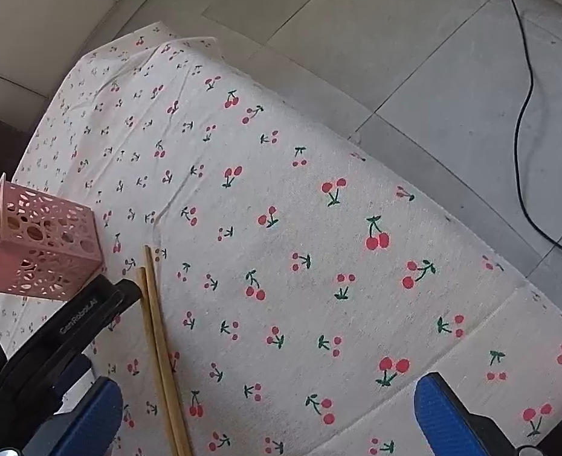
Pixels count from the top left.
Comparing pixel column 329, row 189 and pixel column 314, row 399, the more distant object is pixel column 329, row 189.
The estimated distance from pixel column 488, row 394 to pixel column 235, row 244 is sixteen centimetres.
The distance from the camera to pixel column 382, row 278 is eighteen centimetres.
